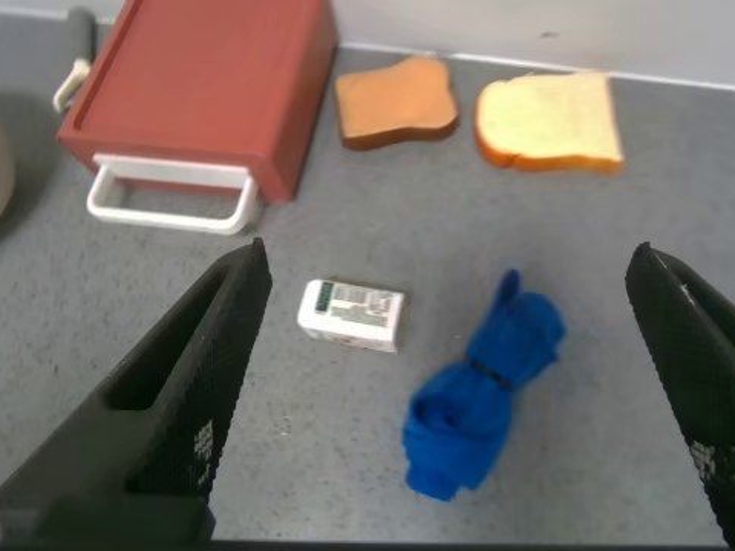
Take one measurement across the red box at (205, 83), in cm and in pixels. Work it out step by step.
Actual size ≈ 20.6 cm
Edge pixels: (94, 64), (319, 104)
Size in pixels = √((319 - 94)² + (104 - 64)²) = 229 px
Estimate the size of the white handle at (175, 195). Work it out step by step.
Actual size ≈ 15.6 cm
Edge pixels: (91, 188), (256, 203)
Size in pixels = √((256 - 91)² + (203 - 188)²) = 166 px
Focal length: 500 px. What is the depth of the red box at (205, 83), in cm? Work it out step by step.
Depth = focal length × actual size / size in pixels = 500 × 20.6 / 229 = 45.0 cm
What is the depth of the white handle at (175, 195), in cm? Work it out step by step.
Depth = focal length × actual size / size in pixels = 500 × 15.6 / 166 = 47.0 cm
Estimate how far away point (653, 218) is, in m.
0.457
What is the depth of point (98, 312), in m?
0.455
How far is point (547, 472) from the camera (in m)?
0.379
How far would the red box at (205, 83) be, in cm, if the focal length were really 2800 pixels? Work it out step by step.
Depth = focal length × actual size / size in pixels = 2800 × 20.6 / 229 = 251.9 cm
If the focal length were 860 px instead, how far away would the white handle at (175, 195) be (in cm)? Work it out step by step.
Depth = focal length × actual size / size in pixels = 860 × 15.6 / 166 = 80.8 cm
